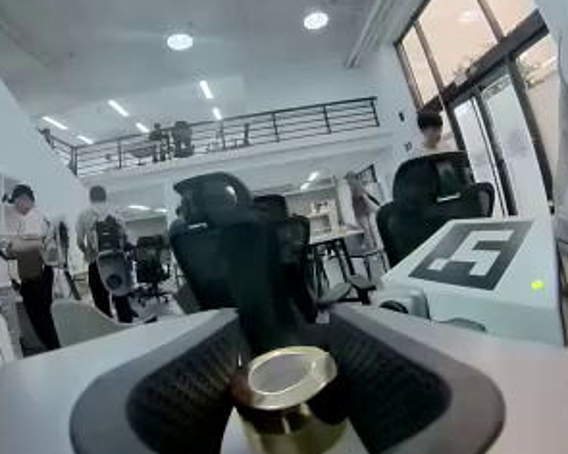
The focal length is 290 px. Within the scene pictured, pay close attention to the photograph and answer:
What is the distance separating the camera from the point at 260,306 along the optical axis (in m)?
1.01

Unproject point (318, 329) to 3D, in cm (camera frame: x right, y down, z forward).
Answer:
(13.7, 41.4, 115.5)

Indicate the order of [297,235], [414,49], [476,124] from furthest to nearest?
[414,49], [476,124], [297,235]

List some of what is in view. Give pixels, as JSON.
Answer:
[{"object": "gold cap", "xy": [293, 385]}]

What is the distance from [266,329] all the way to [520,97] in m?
3.96

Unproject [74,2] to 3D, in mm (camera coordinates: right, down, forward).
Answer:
(-3487, -3501, 3231)

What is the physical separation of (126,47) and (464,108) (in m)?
6.01

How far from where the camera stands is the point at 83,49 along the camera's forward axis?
416.4 centimetres

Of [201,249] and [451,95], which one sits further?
[451,95]

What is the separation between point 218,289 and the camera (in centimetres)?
108.9

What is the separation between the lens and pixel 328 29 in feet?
15.44

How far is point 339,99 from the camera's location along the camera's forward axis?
5.57m

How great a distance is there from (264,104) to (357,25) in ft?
8.06

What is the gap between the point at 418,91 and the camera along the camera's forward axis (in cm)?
464.7

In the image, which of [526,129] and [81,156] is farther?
[81,156]

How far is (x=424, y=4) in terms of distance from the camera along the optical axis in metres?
3.51

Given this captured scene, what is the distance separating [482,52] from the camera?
3.00m

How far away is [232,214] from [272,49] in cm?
538.3
